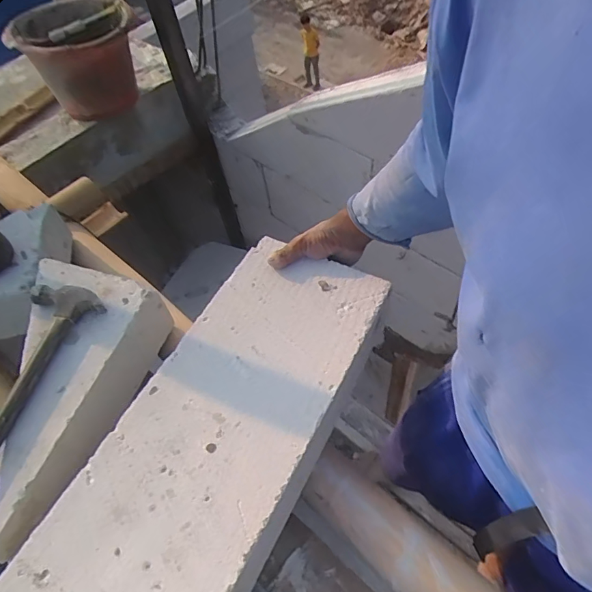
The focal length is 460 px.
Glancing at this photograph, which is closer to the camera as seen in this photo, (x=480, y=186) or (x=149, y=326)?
(x=480, y=186)

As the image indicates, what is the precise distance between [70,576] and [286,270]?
15.44 inches

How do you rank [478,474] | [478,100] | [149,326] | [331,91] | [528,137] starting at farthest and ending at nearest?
1. [331,91]
2. [149,326]
3. [478,474]
4. [478,100]
5. [528,137]

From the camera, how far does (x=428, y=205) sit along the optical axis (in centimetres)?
49.0

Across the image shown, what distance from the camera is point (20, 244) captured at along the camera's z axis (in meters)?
0.675

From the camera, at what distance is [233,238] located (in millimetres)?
1762

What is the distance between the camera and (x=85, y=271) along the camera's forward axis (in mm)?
643

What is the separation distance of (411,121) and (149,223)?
0.987 m

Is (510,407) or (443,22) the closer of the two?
(443,22)

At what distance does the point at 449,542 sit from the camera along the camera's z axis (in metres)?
1.103

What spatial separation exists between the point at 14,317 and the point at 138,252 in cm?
94.2

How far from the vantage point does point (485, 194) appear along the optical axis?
220mm

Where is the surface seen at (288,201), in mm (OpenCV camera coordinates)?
(-20, -246, 1193)

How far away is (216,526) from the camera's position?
44.5 cm

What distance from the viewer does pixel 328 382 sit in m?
0.518

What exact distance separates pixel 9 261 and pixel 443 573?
2.213 ft

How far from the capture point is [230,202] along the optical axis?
63.18 inches

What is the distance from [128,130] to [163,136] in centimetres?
10.6

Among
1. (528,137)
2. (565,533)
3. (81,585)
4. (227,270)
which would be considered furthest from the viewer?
(227,270)

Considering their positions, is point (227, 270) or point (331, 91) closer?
point (331, 91)

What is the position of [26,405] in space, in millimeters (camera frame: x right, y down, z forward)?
(-305, 124, 529)

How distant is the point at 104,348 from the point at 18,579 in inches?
9.41

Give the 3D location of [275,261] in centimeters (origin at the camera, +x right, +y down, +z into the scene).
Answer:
(-2.7, -4.6, 60.2)
